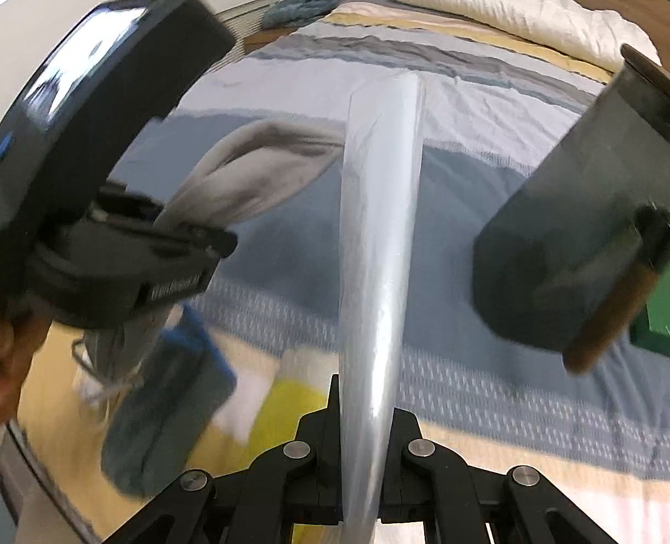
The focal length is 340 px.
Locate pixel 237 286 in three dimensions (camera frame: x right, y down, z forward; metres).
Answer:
(-0.084, 0.012, 0.290)

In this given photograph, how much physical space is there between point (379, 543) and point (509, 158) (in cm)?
41.8

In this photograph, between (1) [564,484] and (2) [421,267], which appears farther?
(2) [421,267]

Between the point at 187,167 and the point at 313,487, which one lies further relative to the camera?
the point at 187,167

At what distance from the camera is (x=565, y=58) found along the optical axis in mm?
718

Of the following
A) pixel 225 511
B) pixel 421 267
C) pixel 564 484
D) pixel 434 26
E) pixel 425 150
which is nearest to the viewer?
pixel 225 511

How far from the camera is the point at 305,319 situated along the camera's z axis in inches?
10.37

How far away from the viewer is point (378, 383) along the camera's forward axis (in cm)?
8.0

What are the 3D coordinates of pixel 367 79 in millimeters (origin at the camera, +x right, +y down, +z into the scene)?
(54, -353, 554)

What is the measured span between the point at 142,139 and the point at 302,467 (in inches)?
24.86

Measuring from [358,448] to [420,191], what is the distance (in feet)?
1.01

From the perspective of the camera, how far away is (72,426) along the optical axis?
0.22 meters

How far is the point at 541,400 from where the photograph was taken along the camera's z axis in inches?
7.88

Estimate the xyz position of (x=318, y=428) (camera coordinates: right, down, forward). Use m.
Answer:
(-0.005, 0.043, 0.089)

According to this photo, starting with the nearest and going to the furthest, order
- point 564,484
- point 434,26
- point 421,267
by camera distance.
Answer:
1. point 564,484
2. point 421,267
3. point 434,26

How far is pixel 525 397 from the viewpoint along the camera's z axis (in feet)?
0.67

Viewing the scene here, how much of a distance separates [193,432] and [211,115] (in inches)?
20.06

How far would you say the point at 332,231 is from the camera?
0.32 m

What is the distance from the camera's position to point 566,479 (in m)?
0.16

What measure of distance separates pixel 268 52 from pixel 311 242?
2.412ft

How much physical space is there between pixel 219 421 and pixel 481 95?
23.34 inches

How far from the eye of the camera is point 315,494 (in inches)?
2.60
